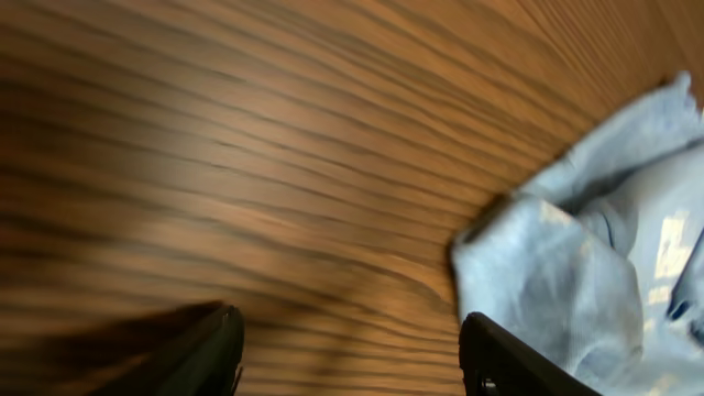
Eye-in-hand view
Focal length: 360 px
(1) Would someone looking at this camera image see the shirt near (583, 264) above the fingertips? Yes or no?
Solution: yes
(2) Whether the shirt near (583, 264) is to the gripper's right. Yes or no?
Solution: yes
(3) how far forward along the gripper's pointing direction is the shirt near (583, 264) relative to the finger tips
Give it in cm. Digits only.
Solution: 4.8
